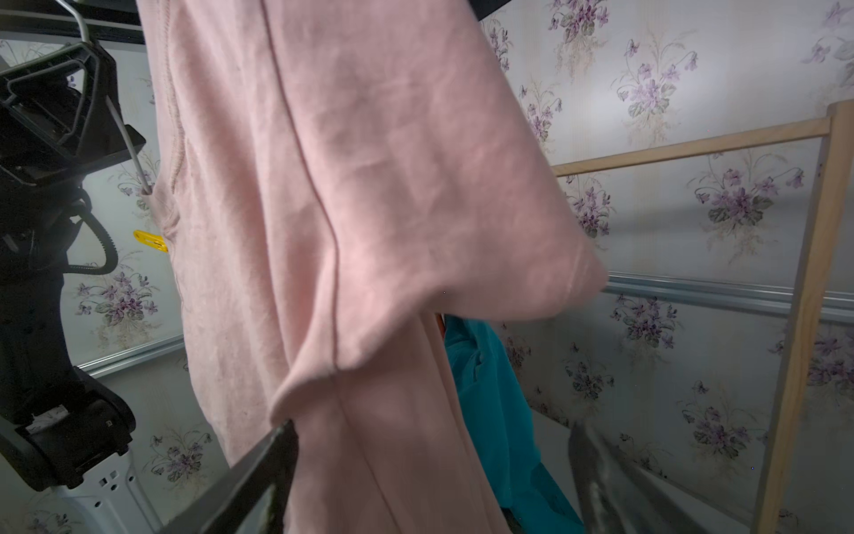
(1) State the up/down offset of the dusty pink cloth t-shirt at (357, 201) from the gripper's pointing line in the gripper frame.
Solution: 68 mm up
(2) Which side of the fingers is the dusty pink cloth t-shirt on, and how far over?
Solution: 19 mm left
